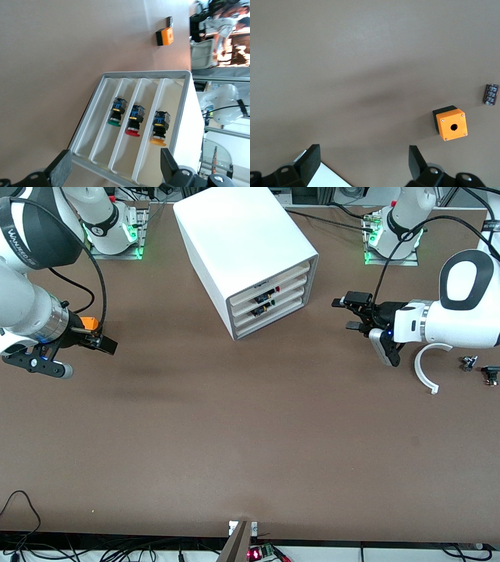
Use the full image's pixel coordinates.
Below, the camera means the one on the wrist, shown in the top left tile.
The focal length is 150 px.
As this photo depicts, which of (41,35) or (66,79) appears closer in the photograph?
(41,35)

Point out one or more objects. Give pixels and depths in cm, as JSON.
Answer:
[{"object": "topmost drawer", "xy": [172, 97], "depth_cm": 38.7}, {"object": "red-capped button", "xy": [134, 121], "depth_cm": 38.5}]

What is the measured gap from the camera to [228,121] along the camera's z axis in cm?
77.3

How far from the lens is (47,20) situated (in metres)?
0.352

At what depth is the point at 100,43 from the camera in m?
0.493

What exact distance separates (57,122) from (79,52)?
0.667 ft

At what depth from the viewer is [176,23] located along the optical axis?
1.043m

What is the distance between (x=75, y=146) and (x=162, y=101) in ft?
0.895

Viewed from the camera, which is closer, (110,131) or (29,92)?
(29,92)

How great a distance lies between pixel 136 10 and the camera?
2.096ft

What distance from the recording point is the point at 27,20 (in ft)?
1.051

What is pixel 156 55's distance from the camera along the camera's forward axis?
0.841 metres

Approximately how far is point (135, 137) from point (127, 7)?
49.4cm

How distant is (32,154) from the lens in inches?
14.03

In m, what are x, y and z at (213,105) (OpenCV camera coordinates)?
(0.488, 0.061, 0.840)

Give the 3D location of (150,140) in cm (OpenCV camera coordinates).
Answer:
(5.6, 10.6, 35.1)

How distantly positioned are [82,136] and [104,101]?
125 mm
